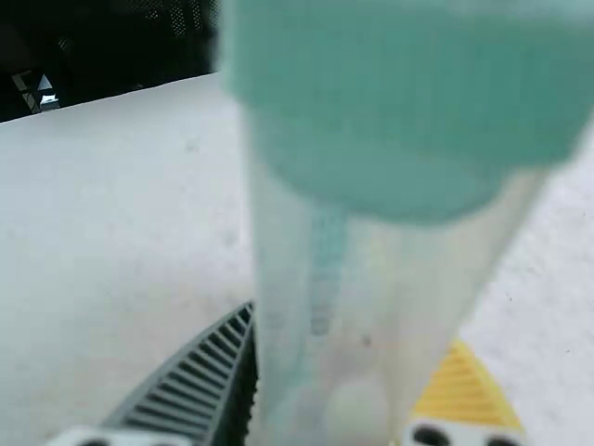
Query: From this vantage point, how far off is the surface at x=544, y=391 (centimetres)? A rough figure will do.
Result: about 22cm
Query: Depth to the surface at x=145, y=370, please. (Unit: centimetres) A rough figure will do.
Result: about 24cm
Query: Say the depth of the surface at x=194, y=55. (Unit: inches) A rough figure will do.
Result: about 22in
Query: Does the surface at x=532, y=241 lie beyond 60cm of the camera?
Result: no
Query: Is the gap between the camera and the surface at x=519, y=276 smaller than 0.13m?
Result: no
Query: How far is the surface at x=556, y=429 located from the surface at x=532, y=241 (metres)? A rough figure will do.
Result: about 0.13m
